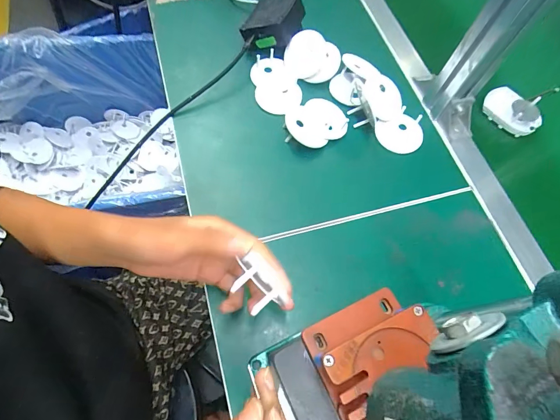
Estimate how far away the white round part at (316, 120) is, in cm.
43.1
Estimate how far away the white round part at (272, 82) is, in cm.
46.2
